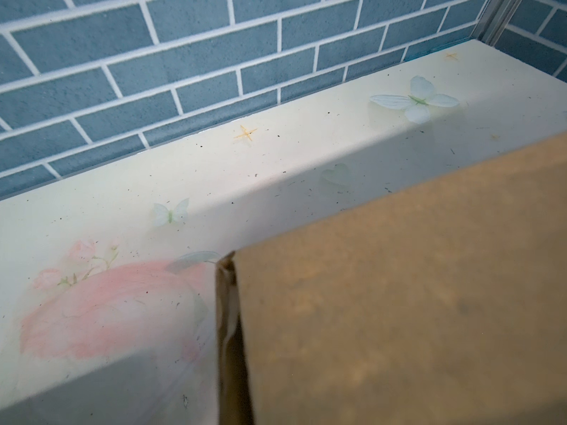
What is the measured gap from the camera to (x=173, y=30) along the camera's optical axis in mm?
277

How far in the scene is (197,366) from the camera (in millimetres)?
176

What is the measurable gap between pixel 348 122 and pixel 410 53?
24.8 cm

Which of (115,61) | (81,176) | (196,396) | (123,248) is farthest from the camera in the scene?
(81,176)

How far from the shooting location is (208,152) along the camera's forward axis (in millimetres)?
313

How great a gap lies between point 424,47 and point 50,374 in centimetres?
67.7

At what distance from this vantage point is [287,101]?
40.5 cm

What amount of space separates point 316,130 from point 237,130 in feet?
0.360

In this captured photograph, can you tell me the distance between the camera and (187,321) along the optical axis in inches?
7.67

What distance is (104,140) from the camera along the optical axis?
1.035 ft

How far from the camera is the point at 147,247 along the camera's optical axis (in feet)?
0.769

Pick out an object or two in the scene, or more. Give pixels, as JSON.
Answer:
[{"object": "cardboard", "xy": [432, 294]}]

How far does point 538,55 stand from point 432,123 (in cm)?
31.0

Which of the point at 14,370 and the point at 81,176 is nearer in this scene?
the point at 14,370

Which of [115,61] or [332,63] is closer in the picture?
[115,61]

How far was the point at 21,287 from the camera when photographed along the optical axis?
20.9 cm

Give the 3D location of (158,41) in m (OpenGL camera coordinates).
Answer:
(-0.143, 0.180, -0.277)

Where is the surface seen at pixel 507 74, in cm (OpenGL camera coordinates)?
(34.1, 19.6, -41.2)
